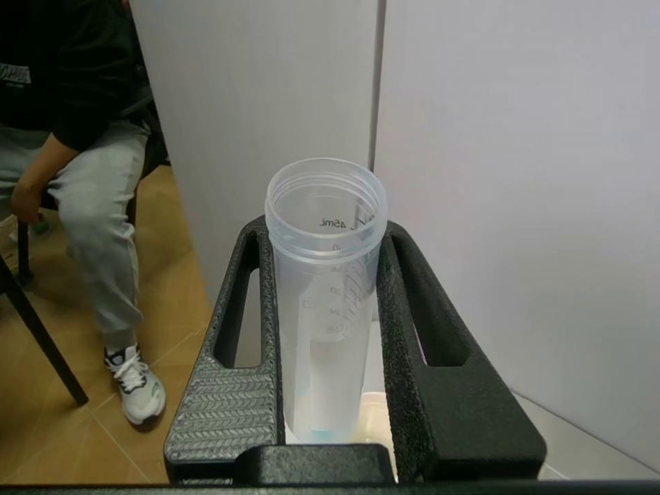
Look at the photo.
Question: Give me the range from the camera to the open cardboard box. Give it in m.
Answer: I can't answer that: there isn't an open cardboard box in the photo.

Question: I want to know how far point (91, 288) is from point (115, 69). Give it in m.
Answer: Straight-line distance, point (91, 288) to point (115, 69): 0.590 meters.

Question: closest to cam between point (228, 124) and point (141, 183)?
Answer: Out of point (228, 124) and point (141, 183), closest to the camera is point (228, 124).

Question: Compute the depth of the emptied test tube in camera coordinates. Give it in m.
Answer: Seen from the camera, the emptied test tube lies at a depth of 0.121 meters.

